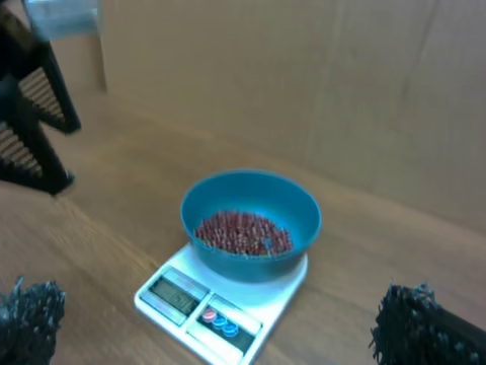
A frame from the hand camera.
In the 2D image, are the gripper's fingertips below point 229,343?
No.

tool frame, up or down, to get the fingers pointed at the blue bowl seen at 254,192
Down.

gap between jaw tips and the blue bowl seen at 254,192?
Roughly 38.0 cm.

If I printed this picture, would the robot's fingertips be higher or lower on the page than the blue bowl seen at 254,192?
Lower.

